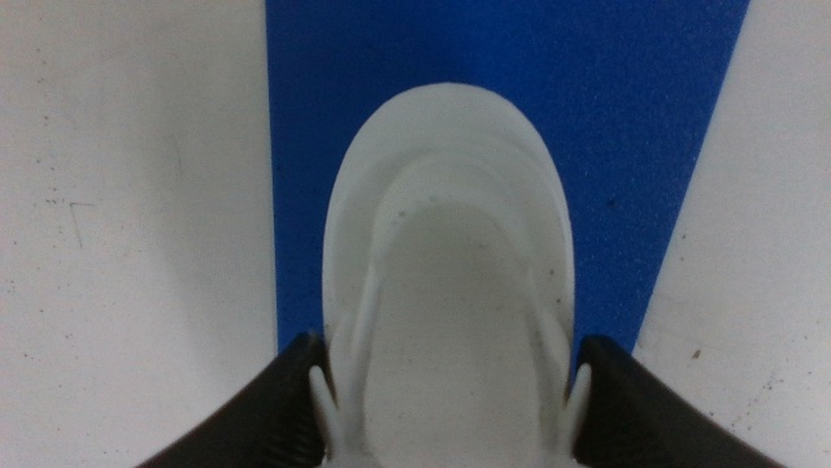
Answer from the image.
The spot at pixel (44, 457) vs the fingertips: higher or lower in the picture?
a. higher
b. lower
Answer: b
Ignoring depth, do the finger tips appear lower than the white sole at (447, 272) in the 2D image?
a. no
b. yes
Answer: b
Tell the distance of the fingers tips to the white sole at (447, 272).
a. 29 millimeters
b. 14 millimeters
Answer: a
